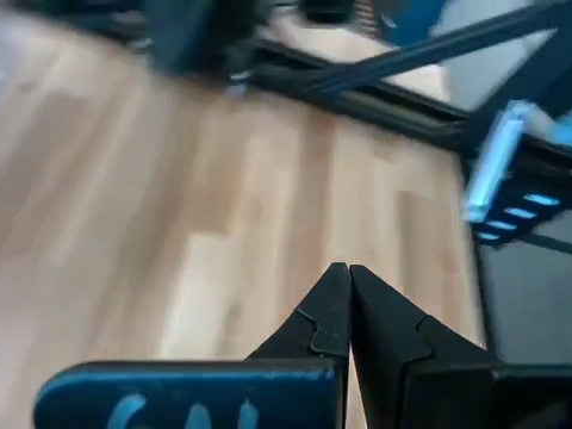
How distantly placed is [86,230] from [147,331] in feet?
0.335

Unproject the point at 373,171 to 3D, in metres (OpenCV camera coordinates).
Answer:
(0.108, -0.053, 0.467)

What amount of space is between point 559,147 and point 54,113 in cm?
66.9

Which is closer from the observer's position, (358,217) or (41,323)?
(41,323)

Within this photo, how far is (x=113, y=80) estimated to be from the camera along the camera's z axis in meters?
0.421

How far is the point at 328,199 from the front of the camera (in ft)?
1.405

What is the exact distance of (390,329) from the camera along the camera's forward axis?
0.067 metres

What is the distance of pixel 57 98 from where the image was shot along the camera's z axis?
1.291ft

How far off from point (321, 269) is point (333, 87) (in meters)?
0.214

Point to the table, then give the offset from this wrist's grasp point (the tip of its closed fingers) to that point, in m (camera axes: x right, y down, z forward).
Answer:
(116, 215), offset (-0.169, -0.019, 0.247)

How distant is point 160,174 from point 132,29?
7.24 inches

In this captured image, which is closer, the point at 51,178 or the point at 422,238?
the point at 51,178

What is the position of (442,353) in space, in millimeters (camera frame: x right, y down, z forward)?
(25, 22, 58)

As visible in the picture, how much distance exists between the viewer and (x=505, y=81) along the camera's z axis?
42.9 cm

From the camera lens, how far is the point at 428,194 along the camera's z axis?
1.559 feet

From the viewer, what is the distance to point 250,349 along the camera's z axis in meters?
0.331

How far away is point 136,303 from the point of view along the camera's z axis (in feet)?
1.068

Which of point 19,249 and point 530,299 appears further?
point 530,299
